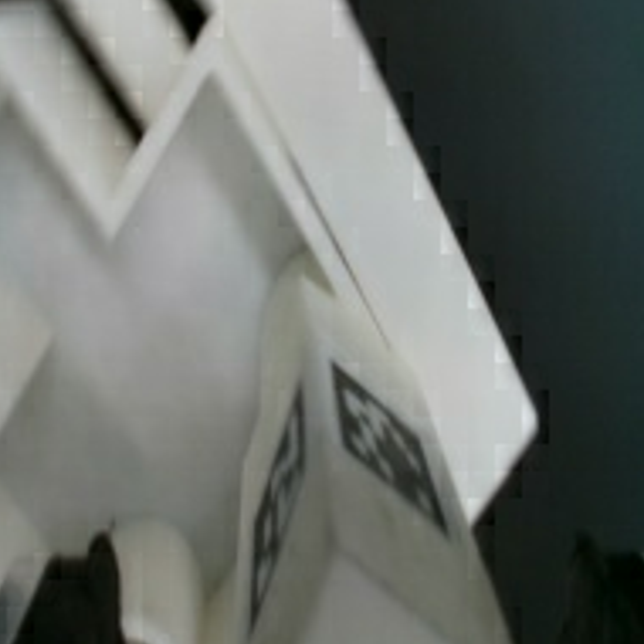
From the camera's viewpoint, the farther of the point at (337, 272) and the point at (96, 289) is the point at (96, 289).
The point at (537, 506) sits 17.4 cm from the camera.
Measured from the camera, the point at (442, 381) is 13.0 cm away.
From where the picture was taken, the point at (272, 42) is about 11.1 cm away.
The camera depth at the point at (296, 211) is 11.9 cm.
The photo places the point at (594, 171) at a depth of 15.4 cm.
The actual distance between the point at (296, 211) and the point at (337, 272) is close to 1.2 cm.
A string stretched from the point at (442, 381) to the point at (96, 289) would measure 9.1 cm.
